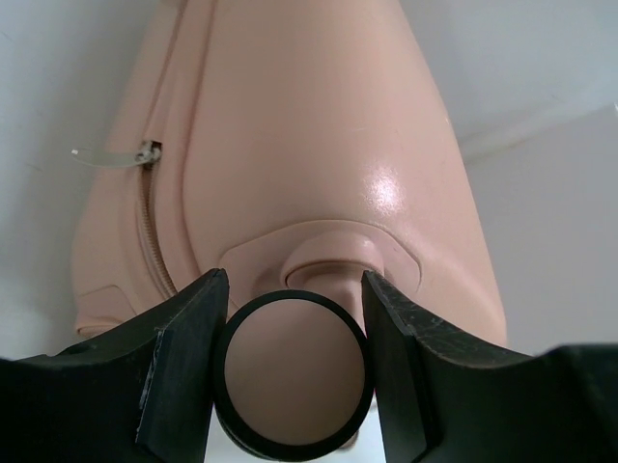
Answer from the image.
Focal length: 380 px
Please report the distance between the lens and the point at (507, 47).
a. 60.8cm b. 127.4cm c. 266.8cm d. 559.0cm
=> a.
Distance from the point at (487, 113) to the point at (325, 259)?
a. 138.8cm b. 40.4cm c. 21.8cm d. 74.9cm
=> d.
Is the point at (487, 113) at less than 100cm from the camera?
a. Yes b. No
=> a.
